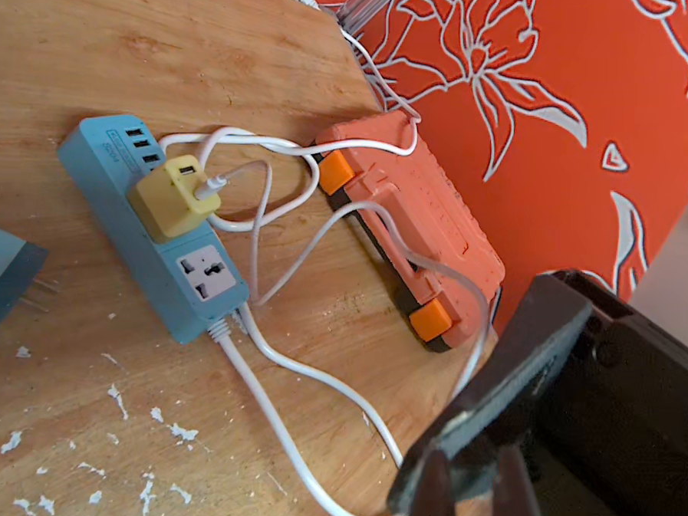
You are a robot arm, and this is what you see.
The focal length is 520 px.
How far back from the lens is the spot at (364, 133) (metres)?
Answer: 0.603 metres
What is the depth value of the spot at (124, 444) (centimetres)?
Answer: 36.0 centimetres
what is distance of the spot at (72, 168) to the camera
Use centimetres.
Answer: 41.1 centimetres
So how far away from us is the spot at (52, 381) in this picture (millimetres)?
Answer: 352 millimetres
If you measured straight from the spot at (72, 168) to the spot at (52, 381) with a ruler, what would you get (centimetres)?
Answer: 13.9 centimetres
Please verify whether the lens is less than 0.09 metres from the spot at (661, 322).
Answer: nope
